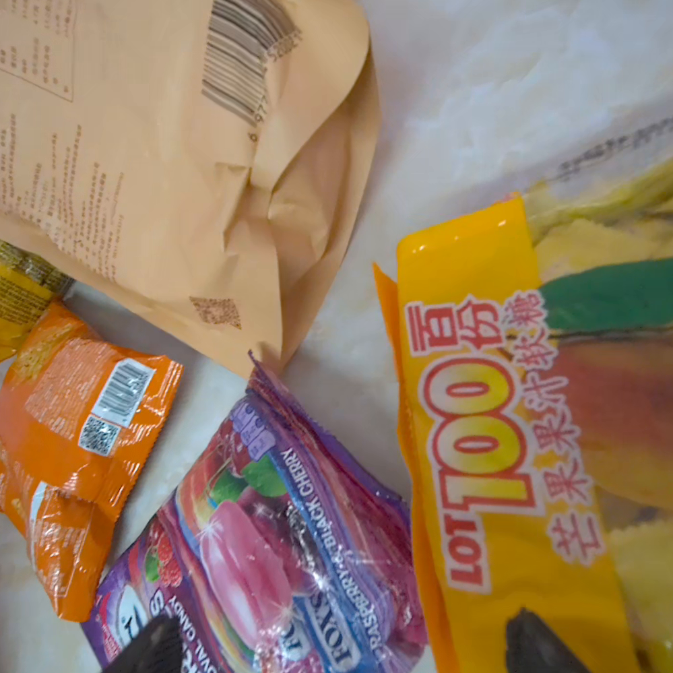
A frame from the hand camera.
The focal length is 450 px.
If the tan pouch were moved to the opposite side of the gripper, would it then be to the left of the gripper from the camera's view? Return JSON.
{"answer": "no"}
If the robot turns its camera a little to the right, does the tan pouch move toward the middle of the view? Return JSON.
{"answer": "no"}
